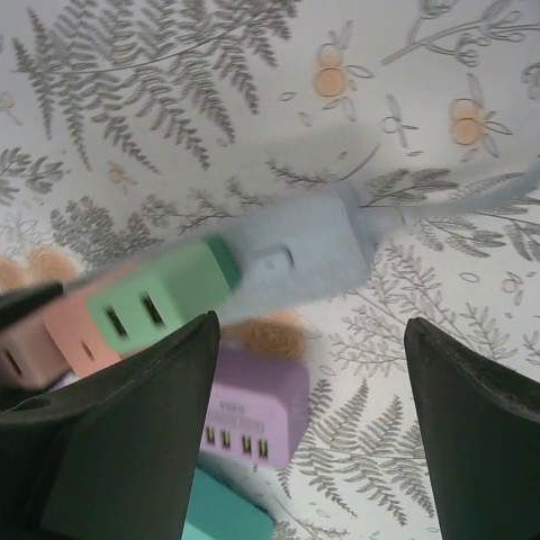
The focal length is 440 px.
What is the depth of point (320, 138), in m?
0.19
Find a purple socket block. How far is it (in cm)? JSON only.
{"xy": [259, 407], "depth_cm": 22.0}
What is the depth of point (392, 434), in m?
0.24
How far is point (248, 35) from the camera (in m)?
0.18
